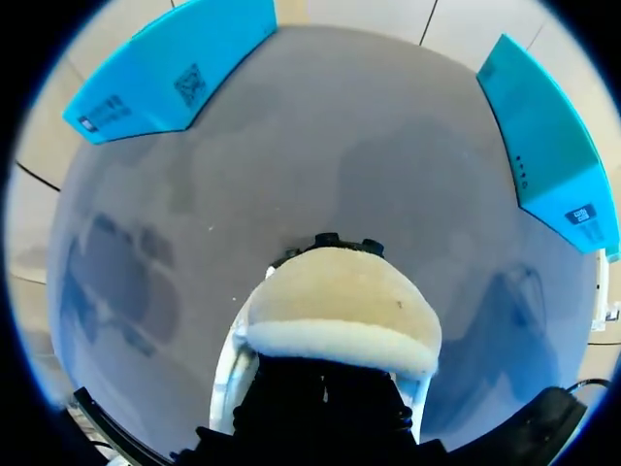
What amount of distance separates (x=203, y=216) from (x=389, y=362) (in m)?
0.170

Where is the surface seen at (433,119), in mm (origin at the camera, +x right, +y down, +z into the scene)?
(125, -136, 180)

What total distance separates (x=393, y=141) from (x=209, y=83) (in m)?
0.230

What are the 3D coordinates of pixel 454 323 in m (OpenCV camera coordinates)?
(0.112, 0.073, 0.138)

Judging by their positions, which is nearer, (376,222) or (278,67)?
(376,222)

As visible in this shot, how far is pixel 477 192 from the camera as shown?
163 millimetres

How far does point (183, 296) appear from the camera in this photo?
0.139 m

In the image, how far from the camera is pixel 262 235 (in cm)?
15.0

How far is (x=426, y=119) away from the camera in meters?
0.180

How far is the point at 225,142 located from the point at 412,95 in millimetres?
222

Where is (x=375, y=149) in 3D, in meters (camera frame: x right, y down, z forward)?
(0.047, -0.081, 0.168)

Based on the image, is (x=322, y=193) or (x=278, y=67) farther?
(x=278, y=67)

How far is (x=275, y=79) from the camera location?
0.189 metres

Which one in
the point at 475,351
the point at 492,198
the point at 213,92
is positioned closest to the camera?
the point at 475,351

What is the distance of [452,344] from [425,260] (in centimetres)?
8.2

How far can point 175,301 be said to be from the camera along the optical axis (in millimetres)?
137

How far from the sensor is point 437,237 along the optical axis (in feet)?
0.500

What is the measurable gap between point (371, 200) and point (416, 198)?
0.042 meters

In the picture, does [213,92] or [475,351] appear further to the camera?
[213,92]

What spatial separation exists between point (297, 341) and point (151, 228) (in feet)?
0.647

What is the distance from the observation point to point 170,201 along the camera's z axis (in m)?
0.155

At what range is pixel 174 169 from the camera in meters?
0.162

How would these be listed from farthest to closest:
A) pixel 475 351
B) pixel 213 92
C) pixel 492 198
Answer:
pixel 213 92, pixel 492 198, pixel 475 351
